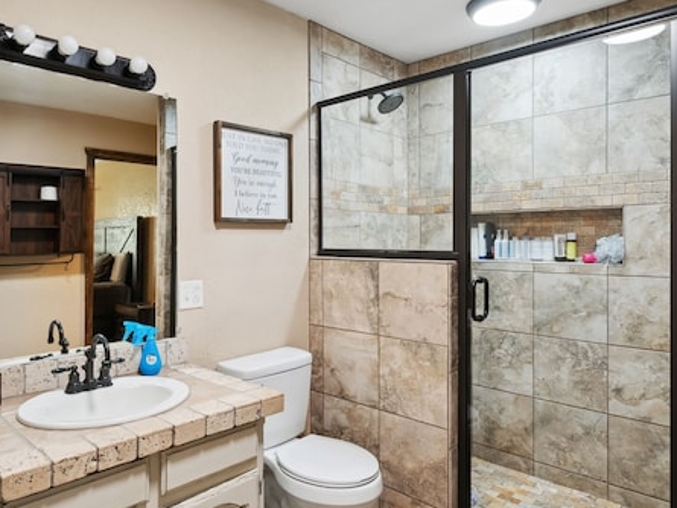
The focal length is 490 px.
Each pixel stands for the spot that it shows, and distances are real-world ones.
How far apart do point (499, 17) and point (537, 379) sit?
6.26 feet

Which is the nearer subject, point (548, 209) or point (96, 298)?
point (96, 298)

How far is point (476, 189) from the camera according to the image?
3025 millimetres

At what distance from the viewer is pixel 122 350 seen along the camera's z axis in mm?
1762

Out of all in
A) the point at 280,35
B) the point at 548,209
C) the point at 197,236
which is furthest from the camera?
the point at 548,209

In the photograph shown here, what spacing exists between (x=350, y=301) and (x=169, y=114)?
1.19 metres

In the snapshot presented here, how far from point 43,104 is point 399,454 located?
2007 millimetres

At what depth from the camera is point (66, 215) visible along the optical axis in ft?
5.33

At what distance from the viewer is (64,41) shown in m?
1.52

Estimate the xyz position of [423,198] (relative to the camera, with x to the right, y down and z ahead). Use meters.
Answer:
(0.55, -0.37, 3.32)

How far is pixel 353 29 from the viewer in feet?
8.89

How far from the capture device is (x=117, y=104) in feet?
5.77

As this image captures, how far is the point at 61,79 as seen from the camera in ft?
5.20

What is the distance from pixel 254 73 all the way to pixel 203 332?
1.22 metres

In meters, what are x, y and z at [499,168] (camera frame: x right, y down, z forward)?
(0.93, -0.51, 3.00)

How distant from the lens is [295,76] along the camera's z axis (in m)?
2.48

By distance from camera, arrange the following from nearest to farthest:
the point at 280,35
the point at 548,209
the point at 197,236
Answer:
the point at 197,236
the point at 280,35
the point at 548,209

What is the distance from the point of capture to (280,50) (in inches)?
94.5

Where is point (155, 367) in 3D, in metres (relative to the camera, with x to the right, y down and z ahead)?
(-0.68, 0.42, 1.77)

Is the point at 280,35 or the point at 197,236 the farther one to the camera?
the point at 280,35

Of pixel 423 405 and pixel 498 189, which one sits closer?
pixel 423 405

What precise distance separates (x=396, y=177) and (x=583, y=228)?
1098mm

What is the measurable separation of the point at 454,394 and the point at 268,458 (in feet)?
2.64
